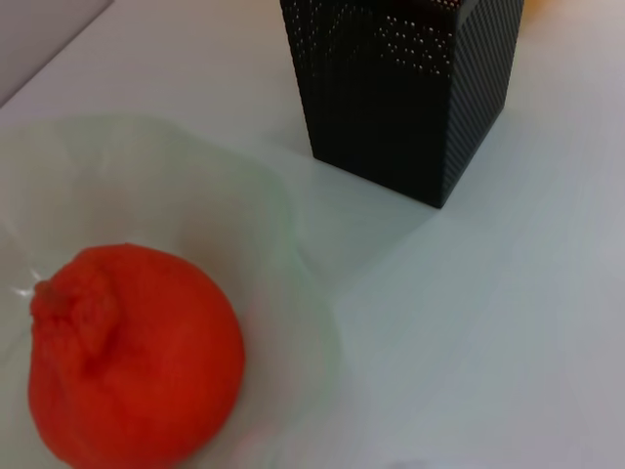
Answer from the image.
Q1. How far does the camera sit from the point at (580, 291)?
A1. 9.7 in.

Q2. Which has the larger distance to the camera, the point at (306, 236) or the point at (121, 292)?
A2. The point at (306, 236).

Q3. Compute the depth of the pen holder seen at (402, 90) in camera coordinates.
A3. 8.8 in.

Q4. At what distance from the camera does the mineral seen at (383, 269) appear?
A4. Can't see any mineral.

